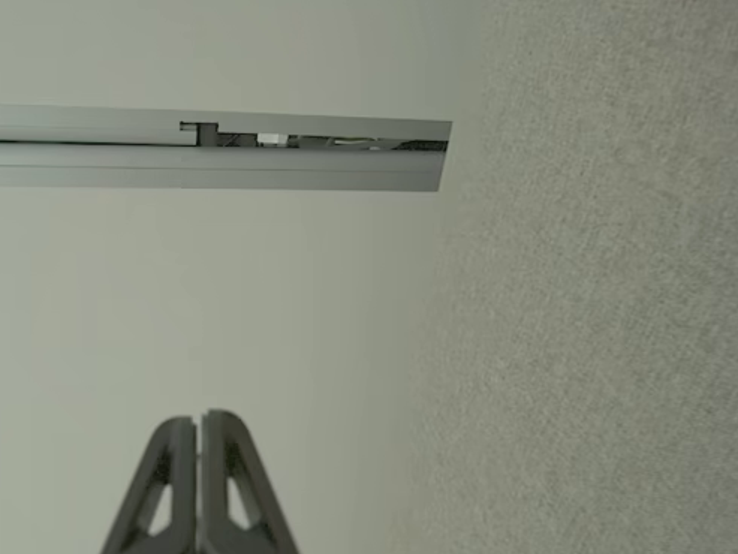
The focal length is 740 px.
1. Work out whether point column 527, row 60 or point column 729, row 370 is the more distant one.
point column 527, row 60
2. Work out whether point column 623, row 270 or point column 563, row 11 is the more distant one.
point column 563, row 11
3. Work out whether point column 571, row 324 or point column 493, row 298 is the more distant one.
point column 493, row 298
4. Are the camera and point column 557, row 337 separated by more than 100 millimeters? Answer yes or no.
yes
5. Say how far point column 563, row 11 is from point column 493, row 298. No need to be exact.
116 millimeters
